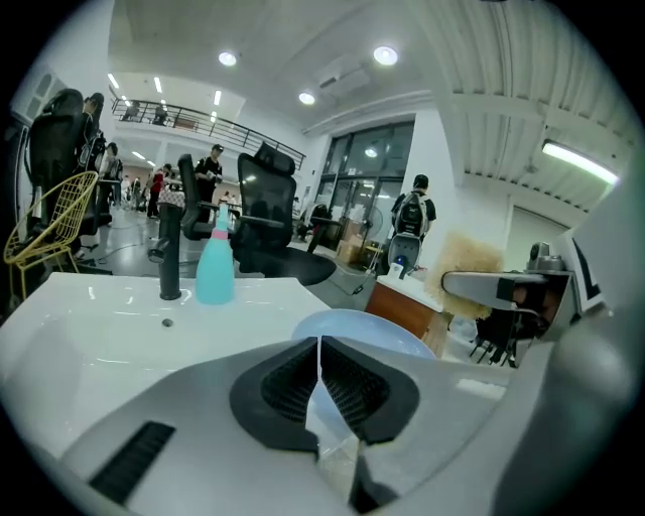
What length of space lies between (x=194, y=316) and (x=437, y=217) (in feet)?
11.86

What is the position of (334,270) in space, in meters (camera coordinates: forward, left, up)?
(0.970, -0.088, -0.064)

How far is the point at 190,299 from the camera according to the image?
25.4cm

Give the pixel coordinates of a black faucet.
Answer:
[168,256]

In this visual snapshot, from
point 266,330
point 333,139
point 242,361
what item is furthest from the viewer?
point 333,139

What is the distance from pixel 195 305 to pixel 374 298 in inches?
35.85

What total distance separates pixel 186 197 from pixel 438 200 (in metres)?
3.89

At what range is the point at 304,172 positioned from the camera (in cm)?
558.6

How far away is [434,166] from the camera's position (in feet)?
8.25

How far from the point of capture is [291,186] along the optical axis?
3.679ft

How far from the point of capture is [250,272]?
2.286 feet

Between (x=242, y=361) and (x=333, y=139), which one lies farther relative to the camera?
(x=333, y=139)

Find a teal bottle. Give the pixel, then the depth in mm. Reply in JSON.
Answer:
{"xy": [216, 267], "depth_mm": 263}

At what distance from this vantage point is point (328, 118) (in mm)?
4224

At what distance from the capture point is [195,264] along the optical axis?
1.34m

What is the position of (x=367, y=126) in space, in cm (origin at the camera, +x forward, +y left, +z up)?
(383.9, -150.6, 430.4)

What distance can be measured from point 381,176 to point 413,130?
1602 millimetres

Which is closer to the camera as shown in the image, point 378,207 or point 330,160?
point 378,207

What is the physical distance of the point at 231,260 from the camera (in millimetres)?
290
